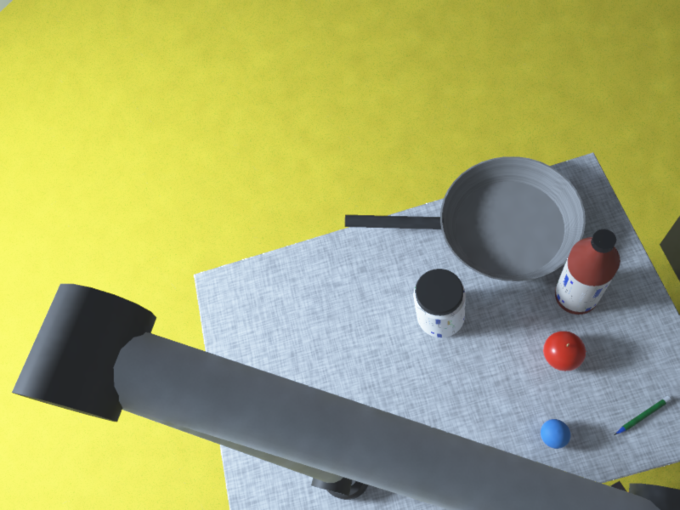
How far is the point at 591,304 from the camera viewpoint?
96.5cm

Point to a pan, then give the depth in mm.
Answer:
(502,218), 1094 mm

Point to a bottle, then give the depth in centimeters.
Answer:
(587, 273), 86.8 centimeters

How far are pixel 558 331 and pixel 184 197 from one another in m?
1.381

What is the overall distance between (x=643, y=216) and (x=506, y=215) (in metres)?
0.844

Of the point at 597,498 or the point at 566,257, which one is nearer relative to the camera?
the point at 597,498

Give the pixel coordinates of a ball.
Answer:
[555,433]

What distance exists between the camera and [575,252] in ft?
2.891

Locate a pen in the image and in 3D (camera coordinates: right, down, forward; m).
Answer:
[644, 415], at (0.457, 0.240, 0.920)

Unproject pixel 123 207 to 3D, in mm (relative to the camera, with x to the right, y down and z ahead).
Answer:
(-724, -158, 2054)

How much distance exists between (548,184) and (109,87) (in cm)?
179.2

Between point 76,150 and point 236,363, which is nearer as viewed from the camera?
point 236,363

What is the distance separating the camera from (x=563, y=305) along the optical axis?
1.000 metres

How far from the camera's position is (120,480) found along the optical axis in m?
1.679

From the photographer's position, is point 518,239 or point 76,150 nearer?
point 518,239

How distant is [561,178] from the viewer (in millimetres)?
1066

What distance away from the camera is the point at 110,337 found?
32.0cm

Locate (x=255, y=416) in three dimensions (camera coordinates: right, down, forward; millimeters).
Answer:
(-46, 87, 331)

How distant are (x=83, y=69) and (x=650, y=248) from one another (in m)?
2.075

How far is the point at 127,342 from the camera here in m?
0.327

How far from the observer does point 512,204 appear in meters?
1.102
